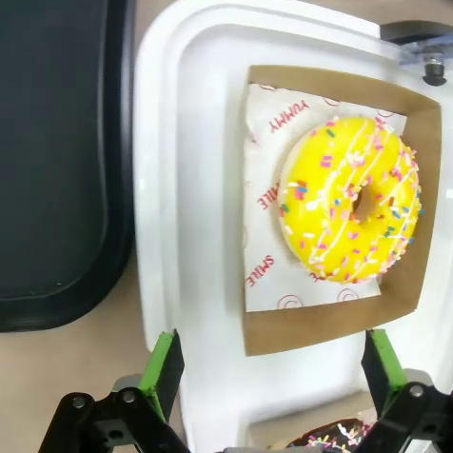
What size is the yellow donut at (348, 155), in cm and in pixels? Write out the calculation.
Physical span ~ 8.8 cm
Edge pixels: (349, 117), (349, 282)
Span in pixels = 282 - 117 = 165 px
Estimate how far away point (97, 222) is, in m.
0.161
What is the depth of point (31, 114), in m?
0.135
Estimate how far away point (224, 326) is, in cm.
20.0
